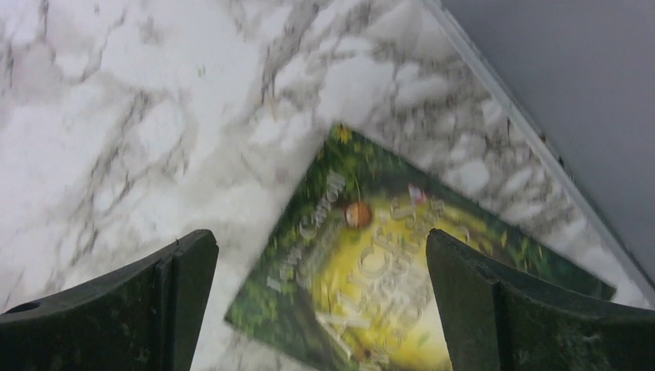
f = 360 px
Operator: Would you say pixel [168, 368] is behind pixel [233, 120], depth-wise, from the camera's view?
Robot: No
Operator: What depth would a depth sensor at the camera report for pixel [380, 55]?
Robot: 0.233 m
Operator: 0.1 m — is pixel [135, 47] closer than that to the camera?
Robot: No
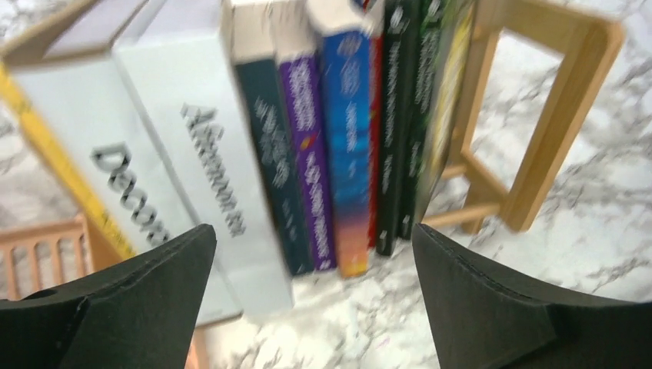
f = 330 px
Operator: Would you say pixel [187, 316] is behind pixel [603, 204], depth-wise, from the camera's view?
Robot: No
Operator: What depth would a depth sensor at the camera report for pixel [336, 158]?
Robot: 0.206 m
Operator: 0.1 m — is pixel [239, 254] closer than that to the camera?
Robot: No
